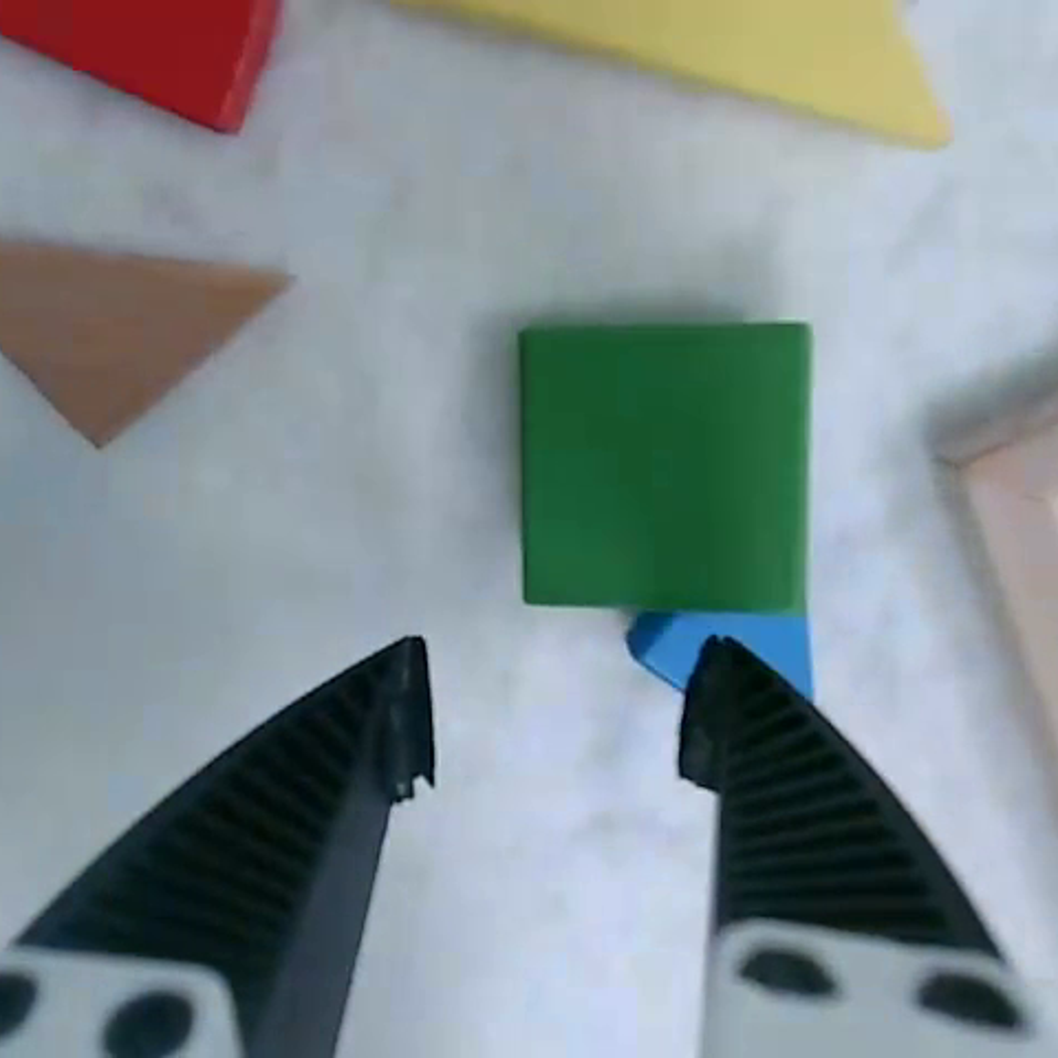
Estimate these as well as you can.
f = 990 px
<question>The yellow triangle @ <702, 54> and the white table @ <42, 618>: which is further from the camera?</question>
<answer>white table</answer>
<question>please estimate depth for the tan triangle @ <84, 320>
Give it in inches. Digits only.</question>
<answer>4.8</answer>
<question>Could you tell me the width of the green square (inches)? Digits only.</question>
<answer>1.4</answer>
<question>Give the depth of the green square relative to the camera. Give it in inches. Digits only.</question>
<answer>4.9</answer>
